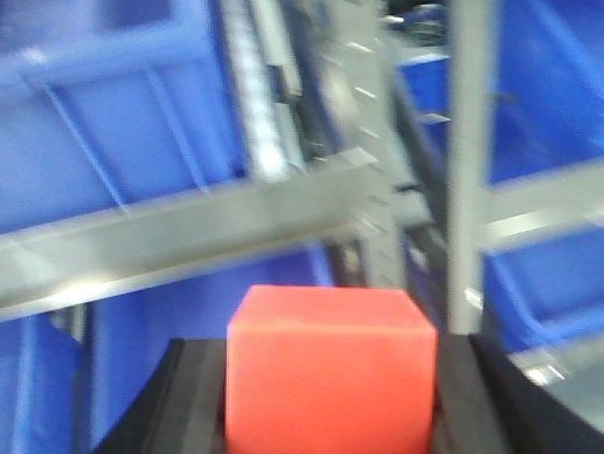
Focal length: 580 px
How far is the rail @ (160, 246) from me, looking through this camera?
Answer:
~21.3 inches
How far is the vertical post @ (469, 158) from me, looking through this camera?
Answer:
~23.8 inches
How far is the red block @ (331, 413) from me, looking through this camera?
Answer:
~3.7 inches
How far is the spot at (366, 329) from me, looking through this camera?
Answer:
~3.7 inches
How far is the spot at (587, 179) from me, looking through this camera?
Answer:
~25.9 inches
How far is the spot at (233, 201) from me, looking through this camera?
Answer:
~19.7 inches
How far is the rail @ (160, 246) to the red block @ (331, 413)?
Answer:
~18.4 inches
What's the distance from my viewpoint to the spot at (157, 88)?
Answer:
~17.5 inches
